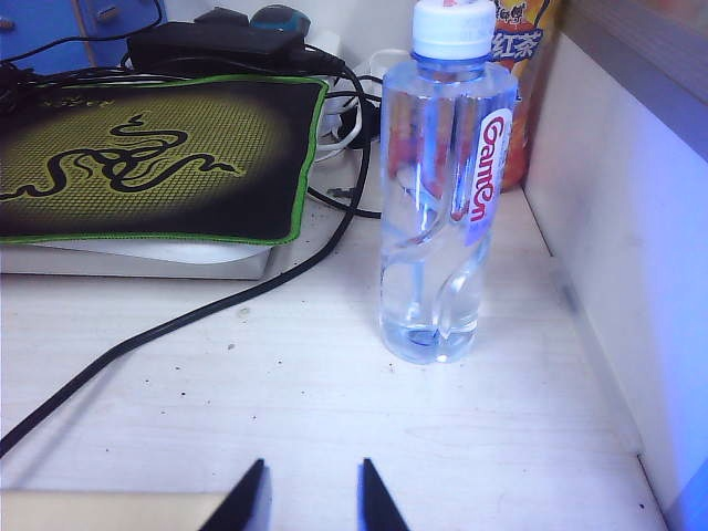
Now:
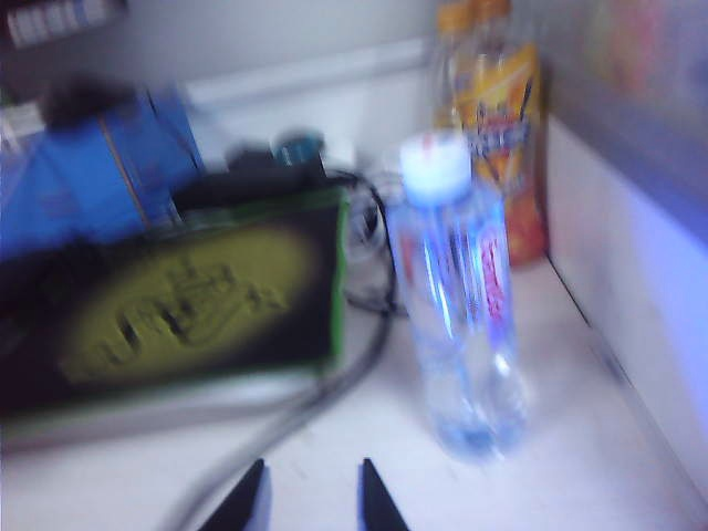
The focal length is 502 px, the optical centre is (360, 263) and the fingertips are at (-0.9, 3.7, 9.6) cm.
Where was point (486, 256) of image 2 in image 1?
[487, 142]
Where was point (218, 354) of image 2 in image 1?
[156, 208]
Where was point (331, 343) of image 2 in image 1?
[290, 222]
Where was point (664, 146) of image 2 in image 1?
[694, 64]
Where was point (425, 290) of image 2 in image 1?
[408, 173]
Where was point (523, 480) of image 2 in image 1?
[461, 387]
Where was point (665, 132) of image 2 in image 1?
[699, 49]
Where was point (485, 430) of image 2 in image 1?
[433, 331]
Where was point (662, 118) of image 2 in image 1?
[696, 35]
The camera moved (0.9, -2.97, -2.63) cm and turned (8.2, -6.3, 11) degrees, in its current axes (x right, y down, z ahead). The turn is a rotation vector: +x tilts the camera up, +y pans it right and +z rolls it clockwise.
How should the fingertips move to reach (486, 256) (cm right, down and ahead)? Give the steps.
In image 1: (487, 142)
Lens distortion: small
Corrected for the turn = (487, 142) rotated by (-8.2, 6.3, -11) degrees = (524, 186)
Disparity in y = 186 - 256 = -70 px
Pixels from centre = 186 - 263 = -77 px
Depth = (focal length · move down - pixels from centre · move ahead) / disparity = (502 · (-2.97) - (-77) · (-2.63)) / (-70) = (-1490.94 - 202.51) / (-70) = -1693.45 / (-70) = 24.2 cm
Right of the camera = (x - centre x) · depth / focal length = (486 - 360) · 24.2 / 502 = 6.1 cm
Down from the camera = (y - centre y) · depth / focal length = (256 - 263) · 24.2 / 502 = -0.3 cm
Offset = (right, down, depth) - fingertips = (6.1, -0.3, 24.2) - (-0.9, 3.7, 9.6) = (7.0, -4.0, 14.6) cm
Between the fingers? no
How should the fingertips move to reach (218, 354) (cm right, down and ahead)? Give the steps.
In image 1: (156, 208)
Lens distortion: small
Corrected for the turn = (156, 208) rotated by (-8.2, 6.3, -11) degrees = (218, 314)
Disparity in y = 314 - 354 = -40 px
Pixels from centre = 314 - 263 = 51 px
Depth = (focal length · move down - pixels from centre · move ahead) / disparity = (502 · (-2.97) - 51 · (-2.63)) / (-40) = (-1490.94 - (-134.13)) / (-40) = -1356.81 / (-40) = 33.9 cm
Right of the camera = (x - centre x) · depth / focal length = (218 - 360) · 33.9 / 502 = -9.6 cm
Down from the camera = (y - centre y) · depth / focal length = (354 - 263) · 33.9 / 502 = 6.1 cm
Offset = (right, down, depth) - fingertips = (-9.6, 6.1, 33.9) - (-0.9, 3.7, 9.6) = (-8.7, 2.4, 24.3) cm
Between the fingers? no
